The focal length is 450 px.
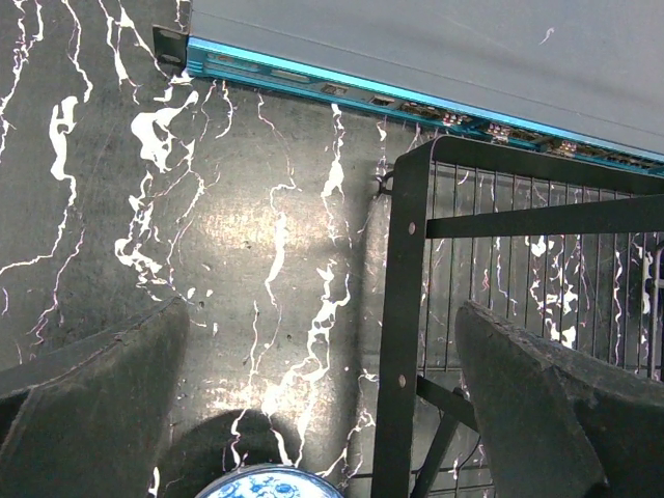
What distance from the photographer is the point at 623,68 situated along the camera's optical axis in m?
0.363

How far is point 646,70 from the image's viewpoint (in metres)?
0.371

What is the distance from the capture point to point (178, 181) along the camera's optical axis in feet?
0.964

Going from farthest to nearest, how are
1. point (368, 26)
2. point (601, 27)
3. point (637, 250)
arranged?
point (637, 250), point (601, 27), point (368, 26)

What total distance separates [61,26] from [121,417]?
277 mm

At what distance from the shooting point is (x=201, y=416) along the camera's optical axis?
292mm

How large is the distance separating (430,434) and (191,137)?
279 mm

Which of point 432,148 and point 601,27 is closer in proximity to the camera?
point 432,148

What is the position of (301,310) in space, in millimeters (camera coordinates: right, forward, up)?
(-21, 316, -44)

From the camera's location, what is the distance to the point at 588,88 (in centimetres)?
35.0

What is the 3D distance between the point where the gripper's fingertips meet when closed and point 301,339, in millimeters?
173

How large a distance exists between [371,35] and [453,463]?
321mm

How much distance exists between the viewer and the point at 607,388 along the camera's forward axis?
7.4cm

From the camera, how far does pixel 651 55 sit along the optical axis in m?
0.374

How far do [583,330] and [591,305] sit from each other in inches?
0.94

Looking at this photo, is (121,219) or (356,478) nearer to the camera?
(121,219)

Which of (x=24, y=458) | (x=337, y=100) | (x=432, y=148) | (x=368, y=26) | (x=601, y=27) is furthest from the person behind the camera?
(x=601, y=27)

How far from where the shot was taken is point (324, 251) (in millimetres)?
323

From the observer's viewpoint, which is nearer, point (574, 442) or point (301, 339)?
point (574, 442)

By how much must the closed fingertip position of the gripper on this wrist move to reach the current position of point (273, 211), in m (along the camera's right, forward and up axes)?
(-0.037, 0.164, 0.045)

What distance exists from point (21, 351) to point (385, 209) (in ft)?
0.836

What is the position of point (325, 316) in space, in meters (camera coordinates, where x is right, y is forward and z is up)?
(-0.005, 0.321, -0.049)

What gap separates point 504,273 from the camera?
1.218 feet

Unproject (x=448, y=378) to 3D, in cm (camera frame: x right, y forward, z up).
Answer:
(9.4, 35.8, -10.4)

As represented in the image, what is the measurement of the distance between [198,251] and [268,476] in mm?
149

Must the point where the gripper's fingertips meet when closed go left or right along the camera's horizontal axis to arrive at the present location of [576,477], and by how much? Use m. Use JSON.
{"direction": "right", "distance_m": 0.046}

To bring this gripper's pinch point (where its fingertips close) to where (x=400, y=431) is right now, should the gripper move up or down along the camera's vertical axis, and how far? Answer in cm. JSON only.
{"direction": "down", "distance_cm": 9.2}
